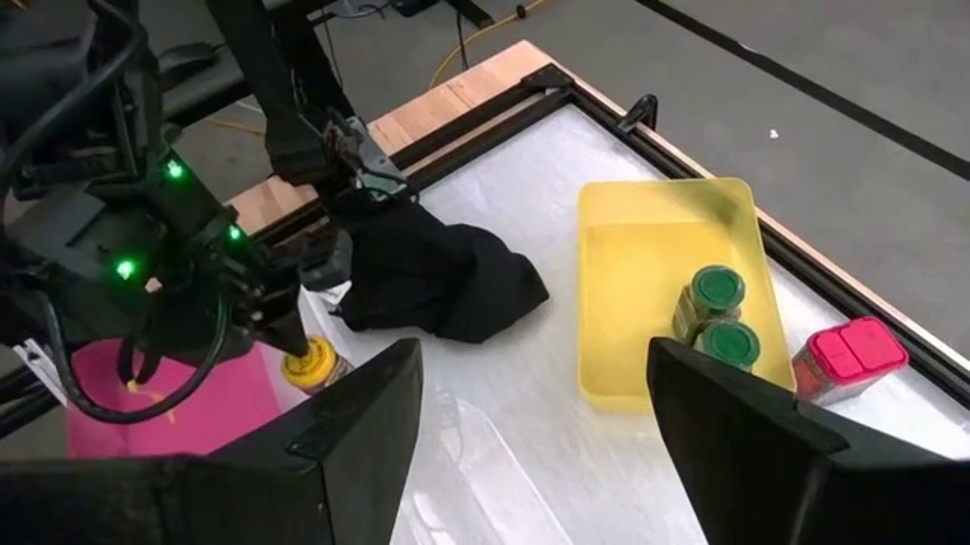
Please identify whether the small red box at pixel (854, 353) or the green-lidded jar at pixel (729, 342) is farther from the gripper's fingertips.
the small red box
Lateral avoidance of the yellow lid: which direction should the gripper move?
right
